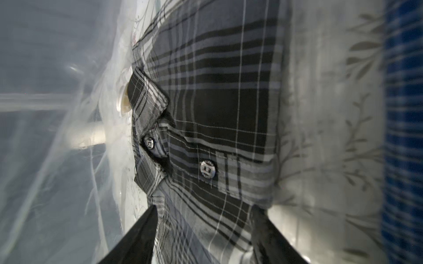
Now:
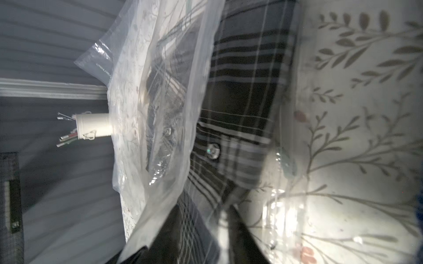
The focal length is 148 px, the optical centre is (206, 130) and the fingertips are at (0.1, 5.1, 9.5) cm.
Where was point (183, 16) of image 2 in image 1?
[156, 14]
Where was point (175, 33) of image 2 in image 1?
[152, 31]
